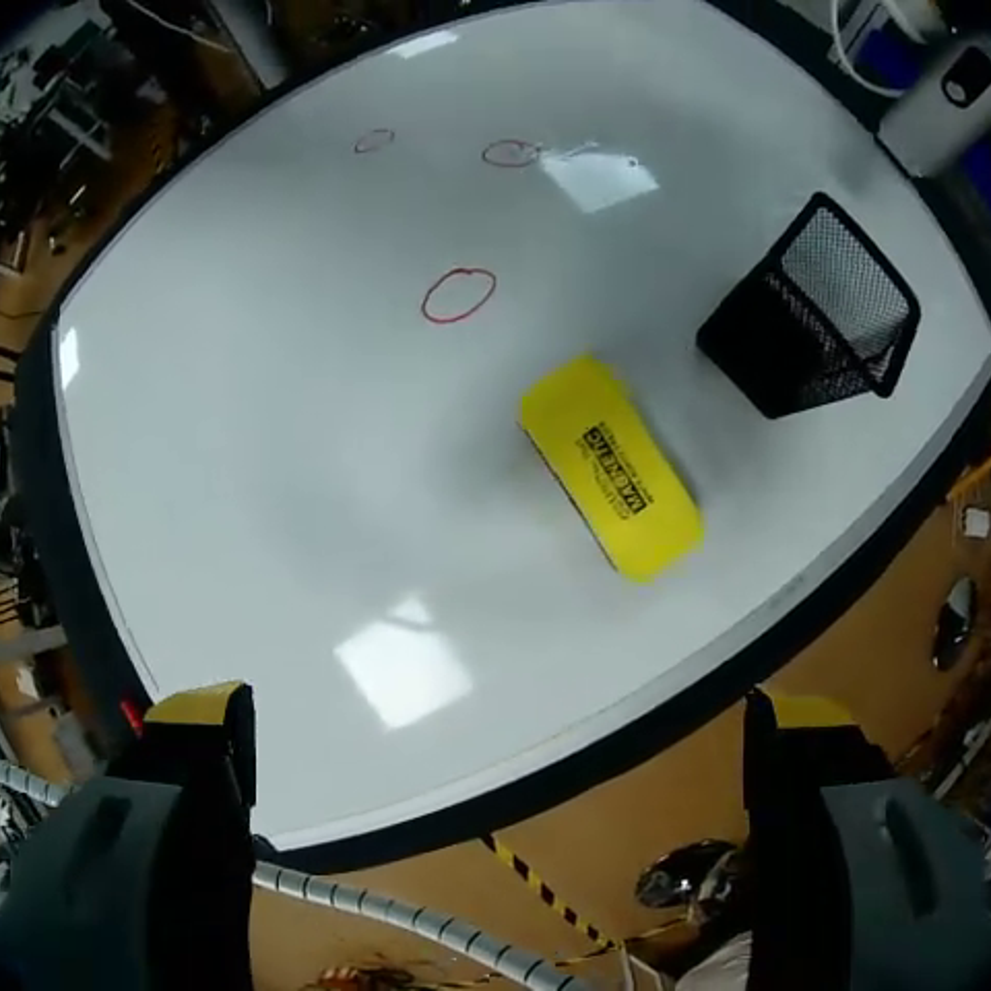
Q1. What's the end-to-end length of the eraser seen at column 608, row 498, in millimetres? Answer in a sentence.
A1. In the real world, the longest dimension of the eraser seen at column 608, row 498 is about 111 millimetres.

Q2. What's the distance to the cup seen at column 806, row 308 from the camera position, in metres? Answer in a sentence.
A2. The camera sees the cup seen at column 806, row 308 at a depth of 0.128 metres.

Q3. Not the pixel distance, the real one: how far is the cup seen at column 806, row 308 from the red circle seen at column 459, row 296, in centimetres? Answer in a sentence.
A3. As the crow flies, the cup seen at column 806, row 308 to the red circle seen at column 459, row 296 is 18.2 centimetres.

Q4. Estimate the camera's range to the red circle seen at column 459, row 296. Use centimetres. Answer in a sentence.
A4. The red circle seen at column 459, row 296 has a depth from the camera of 23.0 centimetres.

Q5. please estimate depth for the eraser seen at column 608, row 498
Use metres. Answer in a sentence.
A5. The estimated depth of the eraser seen at column 608, row 498 from the camera is 0.202 metres.

